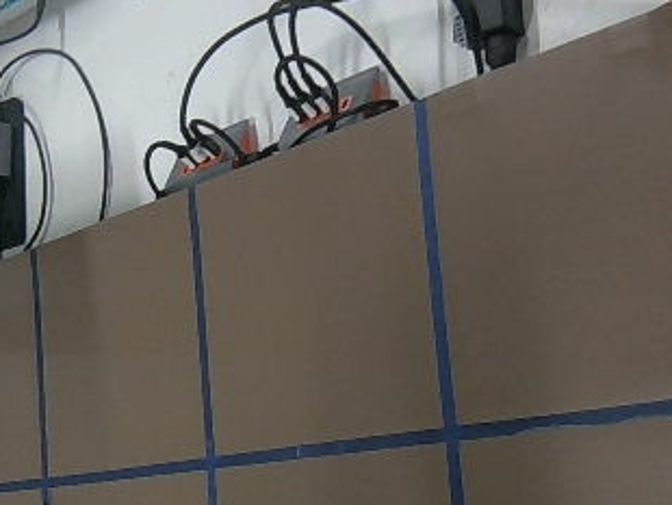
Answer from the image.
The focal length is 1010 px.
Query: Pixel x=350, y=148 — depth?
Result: About 77.1 cm
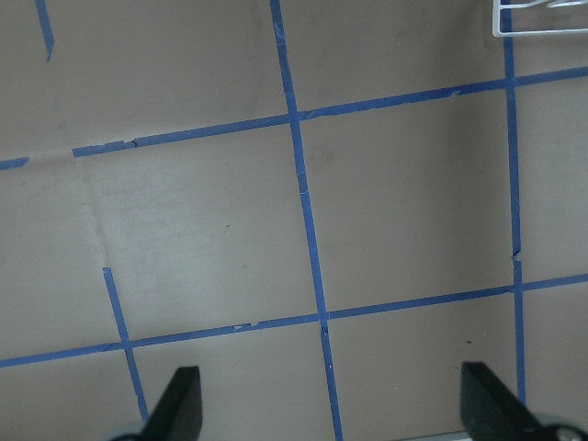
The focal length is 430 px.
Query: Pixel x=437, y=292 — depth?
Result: About 51.7 cm
